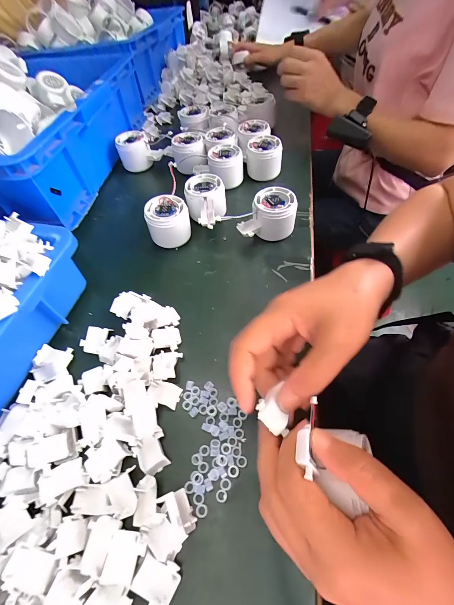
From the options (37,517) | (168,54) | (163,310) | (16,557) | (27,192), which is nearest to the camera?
(16,557)

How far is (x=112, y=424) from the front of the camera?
0.809 feet

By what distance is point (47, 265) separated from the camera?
0.267 meters

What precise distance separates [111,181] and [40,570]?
531mm

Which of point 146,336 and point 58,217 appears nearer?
point 146,336

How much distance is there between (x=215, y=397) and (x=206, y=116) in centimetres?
51.9

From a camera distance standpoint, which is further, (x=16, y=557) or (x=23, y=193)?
(x=23, y=193)

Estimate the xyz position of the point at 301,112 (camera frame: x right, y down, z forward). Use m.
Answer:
(0.140, -0.359, 0.506)

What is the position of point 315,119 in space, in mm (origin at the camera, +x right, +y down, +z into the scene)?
(172, -356, 520)

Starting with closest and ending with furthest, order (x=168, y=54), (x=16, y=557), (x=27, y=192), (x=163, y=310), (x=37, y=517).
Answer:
(x=16, y=557) < (x=37, y=517) < (x=163, y=310) < (x=27, y=192) < (x=168, y=54)

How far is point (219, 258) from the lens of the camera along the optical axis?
370 mm

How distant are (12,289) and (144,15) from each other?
2.647 ft

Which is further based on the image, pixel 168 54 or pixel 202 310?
pixel 168 54

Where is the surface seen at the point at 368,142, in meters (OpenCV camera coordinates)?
(0.243, -0.275, 0.460)

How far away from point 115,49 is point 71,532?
748 millimetres

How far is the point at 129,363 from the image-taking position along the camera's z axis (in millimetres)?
281

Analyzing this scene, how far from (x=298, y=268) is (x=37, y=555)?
35.7 cm

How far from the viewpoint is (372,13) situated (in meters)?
0.597

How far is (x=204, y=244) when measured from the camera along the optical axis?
0.398m

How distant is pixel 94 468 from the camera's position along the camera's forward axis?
227 mm

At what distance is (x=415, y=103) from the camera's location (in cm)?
52.3

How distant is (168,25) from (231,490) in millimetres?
996

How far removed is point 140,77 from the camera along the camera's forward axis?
1.885 feet
